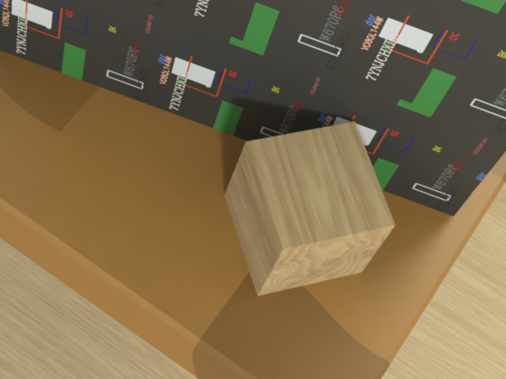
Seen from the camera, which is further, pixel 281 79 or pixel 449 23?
pixel 281 79

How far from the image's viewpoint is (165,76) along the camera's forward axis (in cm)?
42.5

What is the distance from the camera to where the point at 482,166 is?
0.416 m

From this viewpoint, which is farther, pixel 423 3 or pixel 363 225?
pixel 363 225

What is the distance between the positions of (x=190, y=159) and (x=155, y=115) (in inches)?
0.86

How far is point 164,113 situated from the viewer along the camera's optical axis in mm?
445

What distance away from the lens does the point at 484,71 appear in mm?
372

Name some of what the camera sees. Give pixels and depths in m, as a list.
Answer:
- block [307, 207]: 0.392 m

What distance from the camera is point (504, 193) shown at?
127.0 centimetres

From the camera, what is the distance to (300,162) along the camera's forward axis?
400 millimetres

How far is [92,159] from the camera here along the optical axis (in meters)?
0.430

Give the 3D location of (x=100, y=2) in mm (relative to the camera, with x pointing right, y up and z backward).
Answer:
(-51, 63, -399)

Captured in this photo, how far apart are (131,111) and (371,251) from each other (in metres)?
0.104

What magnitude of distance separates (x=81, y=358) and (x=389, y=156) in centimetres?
71.8

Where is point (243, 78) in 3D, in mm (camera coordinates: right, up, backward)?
(-3, 38, -412)

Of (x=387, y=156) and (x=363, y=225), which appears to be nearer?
(x=363, y=225)

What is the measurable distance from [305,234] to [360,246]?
0.087 ft

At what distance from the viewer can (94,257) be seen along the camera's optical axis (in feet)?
1.355
